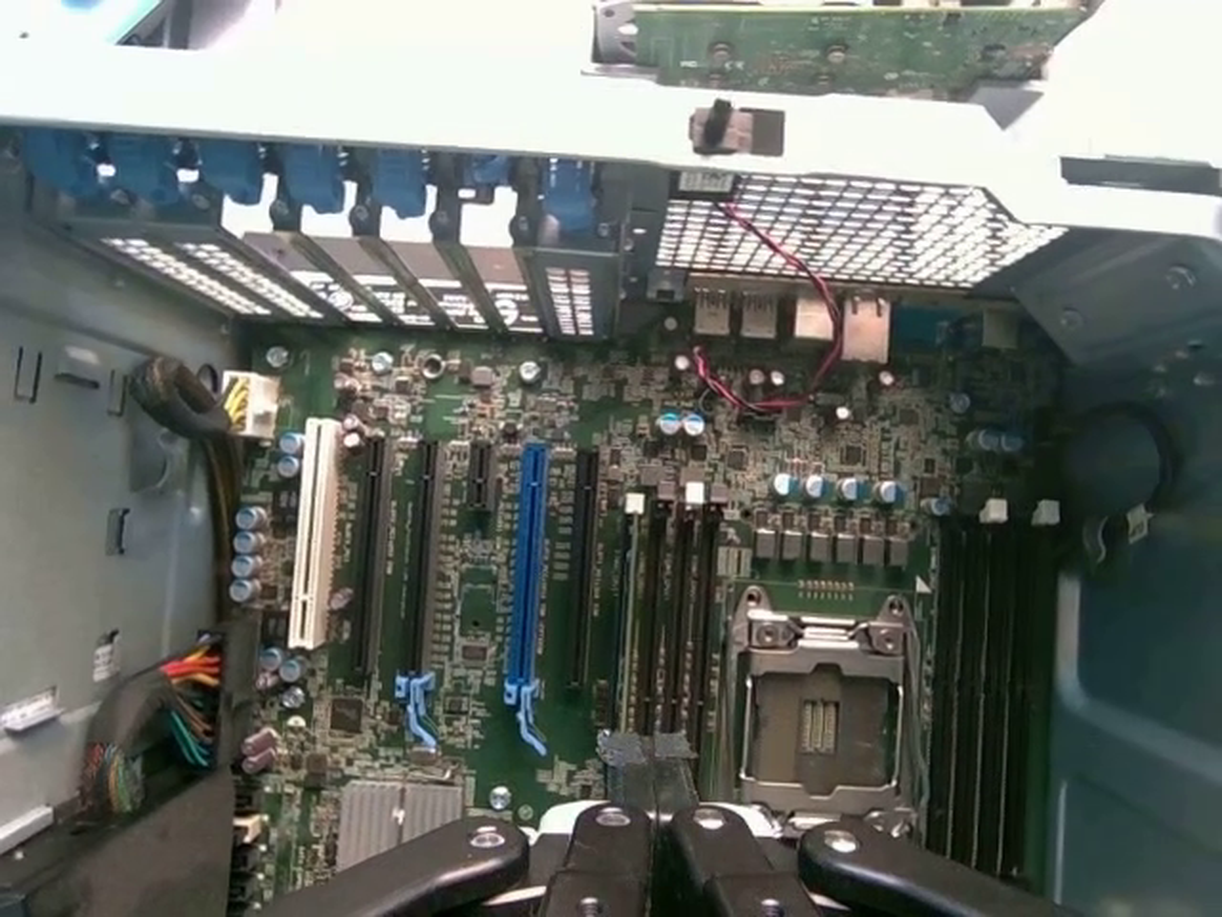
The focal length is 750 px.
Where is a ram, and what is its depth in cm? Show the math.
Pixel: (860, 41)
Edge pixels: (636, 56), (1049, 53)
Apparent size = √((1049 − 636)² + (56 − 53)²) = 413 px
Actual size ≈ 14.5 cm
Distance = focal length × actual size / apparent size = 750 × 14.5 / 413 = 26.3 cm
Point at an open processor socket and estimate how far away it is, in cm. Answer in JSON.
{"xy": [821, 715], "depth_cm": 29.0}
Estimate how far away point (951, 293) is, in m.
0.27
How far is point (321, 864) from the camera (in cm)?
28.8
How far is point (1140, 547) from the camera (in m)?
0.26
